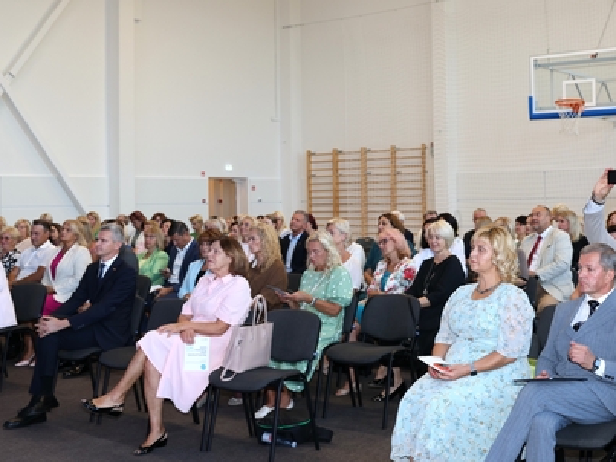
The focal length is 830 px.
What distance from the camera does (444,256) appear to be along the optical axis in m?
5.76

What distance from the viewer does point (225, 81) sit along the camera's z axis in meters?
15.0

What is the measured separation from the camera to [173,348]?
4.74 m

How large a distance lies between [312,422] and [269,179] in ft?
37.0

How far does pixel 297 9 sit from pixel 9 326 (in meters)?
11.0

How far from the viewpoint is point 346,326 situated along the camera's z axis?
559cm

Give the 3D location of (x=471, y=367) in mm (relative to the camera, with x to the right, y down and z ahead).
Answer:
(726, 608, 3665)

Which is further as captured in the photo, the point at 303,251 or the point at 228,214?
the point at 228,214

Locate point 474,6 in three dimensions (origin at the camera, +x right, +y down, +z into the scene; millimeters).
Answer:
(2715, -3642, 13638)

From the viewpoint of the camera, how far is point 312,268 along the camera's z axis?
18.9 ft

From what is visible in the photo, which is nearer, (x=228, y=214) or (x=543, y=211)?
(x=543, y=211)

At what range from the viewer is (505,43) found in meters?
13.3

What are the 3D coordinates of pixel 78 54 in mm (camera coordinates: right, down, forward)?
(-3551, -2731, 13021)

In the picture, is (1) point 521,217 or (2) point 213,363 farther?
(1) point 521,217

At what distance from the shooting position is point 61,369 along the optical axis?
7.02 meters

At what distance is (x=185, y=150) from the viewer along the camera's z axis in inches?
566

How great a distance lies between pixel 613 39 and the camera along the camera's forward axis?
40.3ft

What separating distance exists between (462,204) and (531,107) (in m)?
2.76

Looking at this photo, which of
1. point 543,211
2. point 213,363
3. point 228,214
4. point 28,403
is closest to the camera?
point 213,363

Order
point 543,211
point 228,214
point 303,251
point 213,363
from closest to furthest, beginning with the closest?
point 213,363 < point 543,211 < point 303,251 < point 228,214

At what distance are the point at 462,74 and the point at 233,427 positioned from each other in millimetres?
9902

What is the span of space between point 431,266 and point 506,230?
1932 mm

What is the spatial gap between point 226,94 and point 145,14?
203 cm
